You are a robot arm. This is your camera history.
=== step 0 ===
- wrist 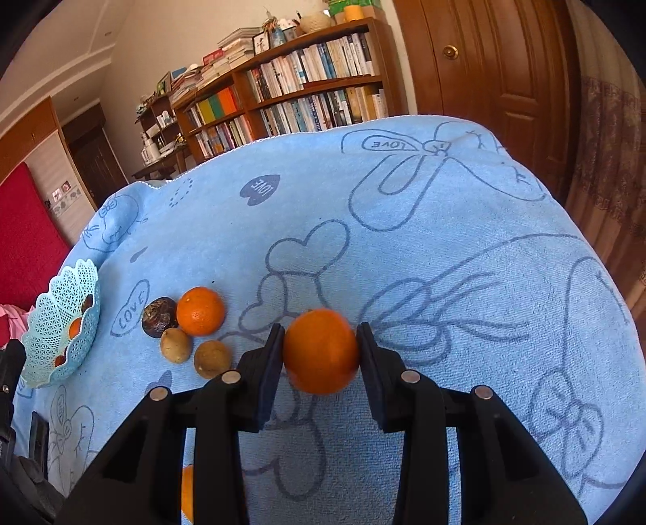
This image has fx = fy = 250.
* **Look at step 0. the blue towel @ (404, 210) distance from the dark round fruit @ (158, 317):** 23.9 cm
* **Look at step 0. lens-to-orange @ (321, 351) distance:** 10.0 cm
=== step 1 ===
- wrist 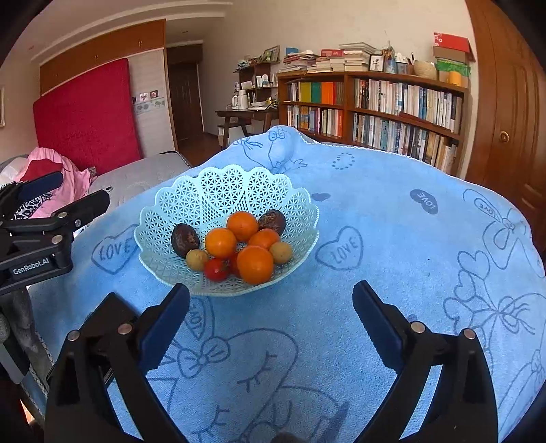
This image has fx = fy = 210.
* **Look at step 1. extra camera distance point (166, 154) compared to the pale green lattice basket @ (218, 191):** 179.2 cm
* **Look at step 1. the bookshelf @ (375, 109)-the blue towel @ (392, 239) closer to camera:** The blue towel
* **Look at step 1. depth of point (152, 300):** 19.6 cm
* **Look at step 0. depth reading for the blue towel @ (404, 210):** 21.3 cm
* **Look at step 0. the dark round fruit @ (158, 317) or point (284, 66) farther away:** Point (284, 66)
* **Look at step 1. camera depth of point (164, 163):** 177.1 cm
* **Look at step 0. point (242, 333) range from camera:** 17.1 cm
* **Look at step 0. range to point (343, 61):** 80.9 cm
